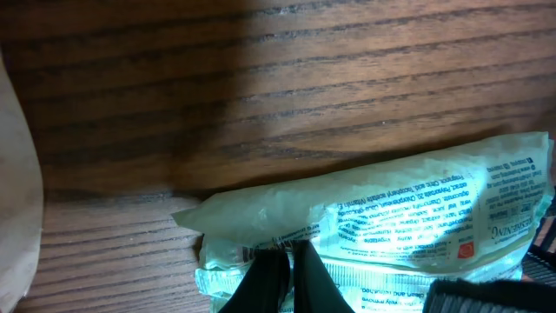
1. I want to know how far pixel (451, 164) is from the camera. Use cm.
Around 8.3 centimeters.
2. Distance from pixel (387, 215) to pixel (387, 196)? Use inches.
Around 0.2 inches.
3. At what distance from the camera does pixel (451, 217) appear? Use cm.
Around 8.3 centimeters.
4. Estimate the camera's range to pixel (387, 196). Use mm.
Around 81 millimeters.
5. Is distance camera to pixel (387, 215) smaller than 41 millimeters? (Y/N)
N.
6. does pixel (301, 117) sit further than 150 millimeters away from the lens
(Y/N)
N.
